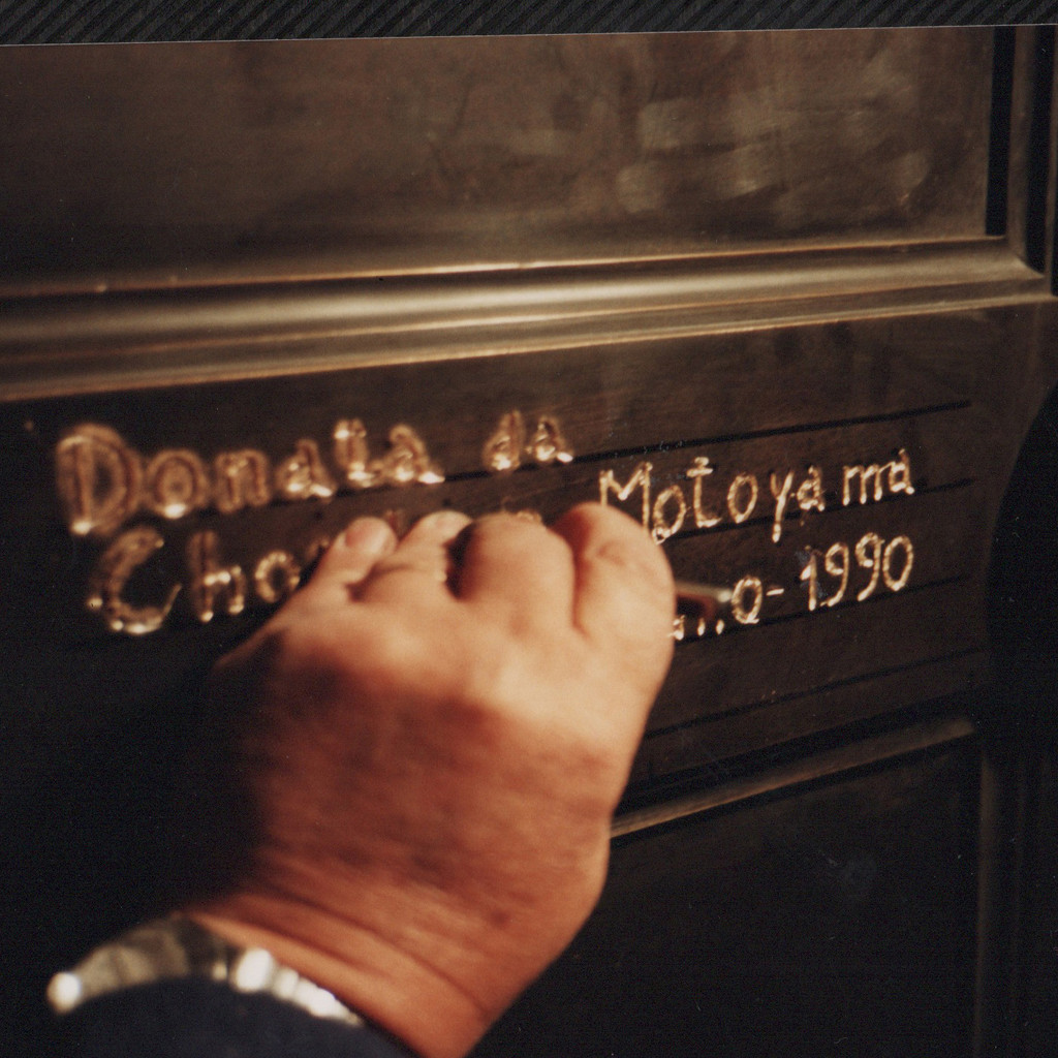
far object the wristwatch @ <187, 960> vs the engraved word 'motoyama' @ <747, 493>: the engraved word 'motoyama'
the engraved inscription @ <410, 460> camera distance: 37 cm
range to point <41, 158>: 34 cm
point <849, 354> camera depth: 42 cm
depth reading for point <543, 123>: 38 cm
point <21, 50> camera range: 33 cm
